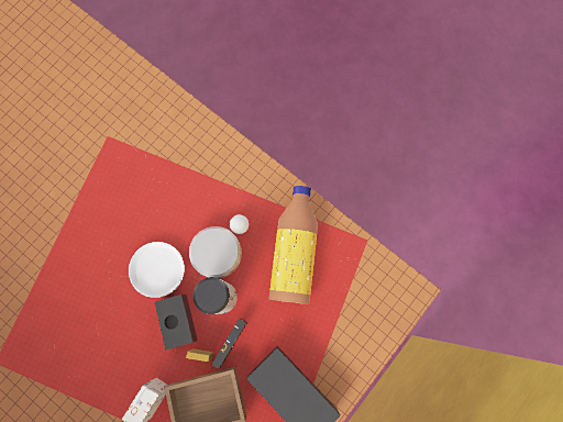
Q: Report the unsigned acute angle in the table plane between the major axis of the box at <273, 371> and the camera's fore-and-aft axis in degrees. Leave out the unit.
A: 44
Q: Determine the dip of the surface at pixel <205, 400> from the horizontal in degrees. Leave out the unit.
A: 0
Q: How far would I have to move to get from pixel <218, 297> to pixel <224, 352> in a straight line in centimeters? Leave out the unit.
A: 13
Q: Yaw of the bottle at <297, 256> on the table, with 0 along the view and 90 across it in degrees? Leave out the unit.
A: 7
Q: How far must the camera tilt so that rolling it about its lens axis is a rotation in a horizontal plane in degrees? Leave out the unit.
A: 11
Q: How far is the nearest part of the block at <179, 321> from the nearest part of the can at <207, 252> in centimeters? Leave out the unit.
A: 4
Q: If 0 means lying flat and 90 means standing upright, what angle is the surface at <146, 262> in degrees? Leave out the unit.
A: 0
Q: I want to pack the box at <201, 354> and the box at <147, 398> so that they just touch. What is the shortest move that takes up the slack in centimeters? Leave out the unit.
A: 6
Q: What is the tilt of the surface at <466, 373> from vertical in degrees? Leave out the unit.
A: 0
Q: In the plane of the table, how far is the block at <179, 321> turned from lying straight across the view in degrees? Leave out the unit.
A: 74
